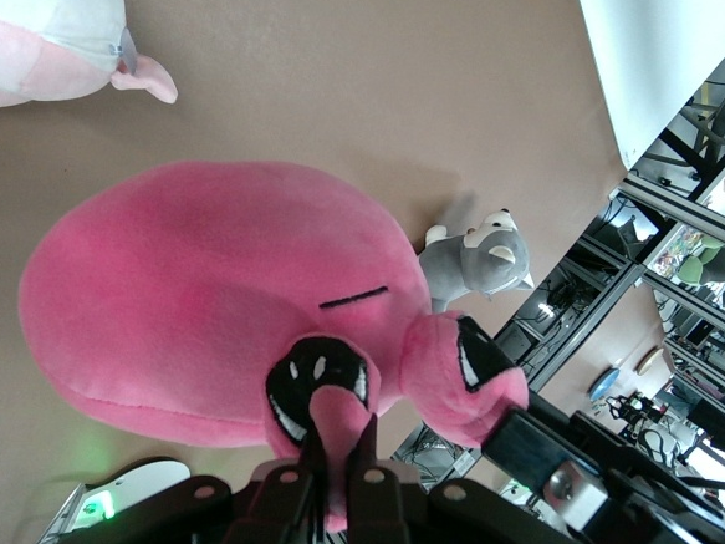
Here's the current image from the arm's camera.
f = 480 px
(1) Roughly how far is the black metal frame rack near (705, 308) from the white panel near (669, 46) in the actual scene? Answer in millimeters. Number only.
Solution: 925
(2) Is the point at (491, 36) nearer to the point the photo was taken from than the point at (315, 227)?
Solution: No
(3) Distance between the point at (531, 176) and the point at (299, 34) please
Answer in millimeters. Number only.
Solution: 553
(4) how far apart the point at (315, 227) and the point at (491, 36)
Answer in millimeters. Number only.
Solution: 573
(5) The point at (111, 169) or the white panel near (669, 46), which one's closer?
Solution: point at (111, 169)
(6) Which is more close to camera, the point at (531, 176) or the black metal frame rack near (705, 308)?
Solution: point at (531, 176)
